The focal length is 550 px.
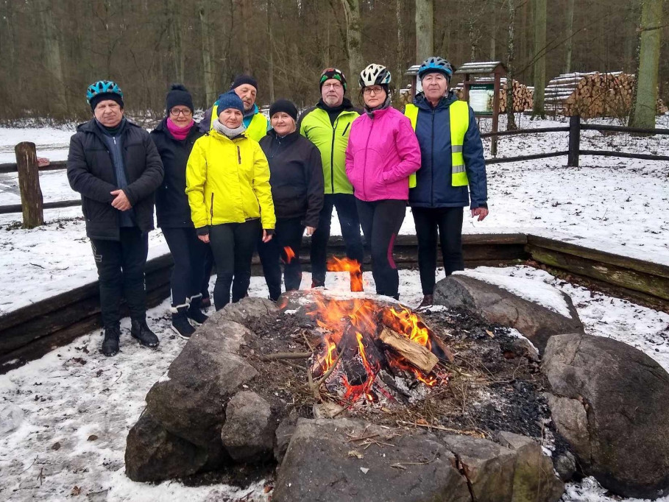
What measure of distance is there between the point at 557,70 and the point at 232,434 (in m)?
34.6

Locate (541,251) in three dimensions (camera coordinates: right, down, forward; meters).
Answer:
(2.32, 0.00, 6.22)

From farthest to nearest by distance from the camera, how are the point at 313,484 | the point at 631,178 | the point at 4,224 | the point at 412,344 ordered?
the point at 631,178, the point at 4,224, the point at 412,344, the point at 313,484

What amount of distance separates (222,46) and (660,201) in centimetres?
2293

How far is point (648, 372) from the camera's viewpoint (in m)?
2.97

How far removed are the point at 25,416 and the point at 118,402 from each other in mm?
575

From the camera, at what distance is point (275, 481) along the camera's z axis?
8.70ft

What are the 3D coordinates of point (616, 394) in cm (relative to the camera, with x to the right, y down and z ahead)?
(146, 74, 288)

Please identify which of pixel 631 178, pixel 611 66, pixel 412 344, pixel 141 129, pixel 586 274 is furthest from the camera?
pixel 611 66

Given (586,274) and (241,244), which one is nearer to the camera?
(241,244)

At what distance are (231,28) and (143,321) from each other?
22.9 m

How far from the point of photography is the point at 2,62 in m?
27.9

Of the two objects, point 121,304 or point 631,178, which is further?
point 631,178

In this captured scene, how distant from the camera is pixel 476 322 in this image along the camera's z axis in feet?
12.9

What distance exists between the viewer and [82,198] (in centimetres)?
445

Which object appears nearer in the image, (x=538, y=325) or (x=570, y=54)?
(x=538, y=325)

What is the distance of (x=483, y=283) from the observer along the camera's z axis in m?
4.22

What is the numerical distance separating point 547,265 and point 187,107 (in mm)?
4155

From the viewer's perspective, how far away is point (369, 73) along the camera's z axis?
4.37 meters

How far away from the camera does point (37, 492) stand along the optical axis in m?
2.91

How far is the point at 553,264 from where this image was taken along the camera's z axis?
611 centimetres

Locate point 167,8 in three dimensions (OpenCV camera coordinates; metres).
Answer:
(-7.74, -11.23, 25.52)

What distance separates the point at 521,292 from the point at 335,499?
94.5 inches
